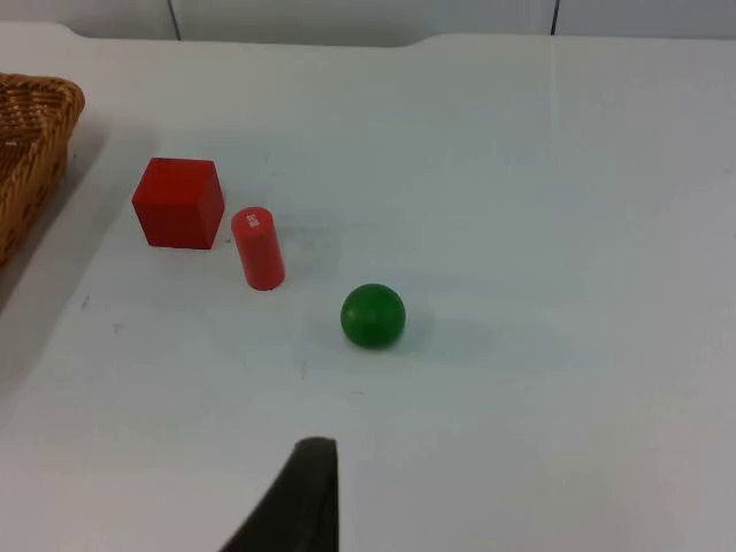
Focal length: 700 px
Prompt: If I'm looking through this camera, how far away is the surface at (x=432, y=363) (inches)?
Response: Roughly 17.9 inches

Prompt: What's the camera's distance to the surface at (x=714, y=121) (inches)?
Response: Roughly 23.6 inches

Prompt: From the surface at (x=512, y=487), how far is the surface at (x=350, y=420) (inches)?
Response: Roughly 4.0 inches

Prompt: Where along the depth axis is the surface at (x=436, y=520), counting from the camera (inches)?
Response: Roughly 15.2 inches

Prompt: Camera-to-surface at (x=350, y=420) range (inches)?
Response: Roughly 16.9 inches

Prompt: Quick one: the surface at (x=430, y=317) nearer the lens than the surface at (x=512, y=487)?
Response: Nope

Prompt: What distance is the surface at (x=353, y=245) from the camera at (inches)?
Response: Roughly 20.7 inches

